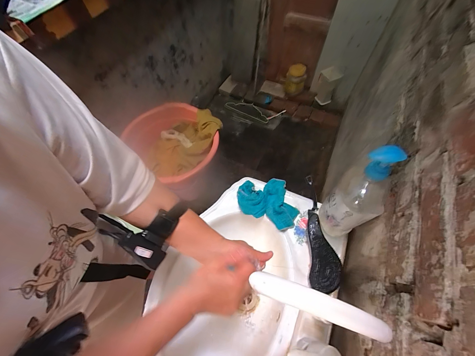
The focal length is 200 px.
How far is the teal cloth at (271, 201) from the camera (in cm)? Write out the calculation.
Opposite edges: (239, 209), (297, 209)
Real size ≈ 15.8 cm
Apparent size = 297 - 239 = 58 px
Distance = focal length * real size / apparent size = 200 * 15.8 / 58 = 54.5 cm
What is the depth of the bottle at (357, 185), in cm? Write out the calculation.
Opposite edges: (398, 145), (331, 236)
Real size ≈ 23.7 cm
Apparent size = sqrt((398 - 331)^2 + (236 - 145)^2) = 113 px
Distance = focal length * real size / apparent size = 200 * 23.7 / 113 = 41.9 cm
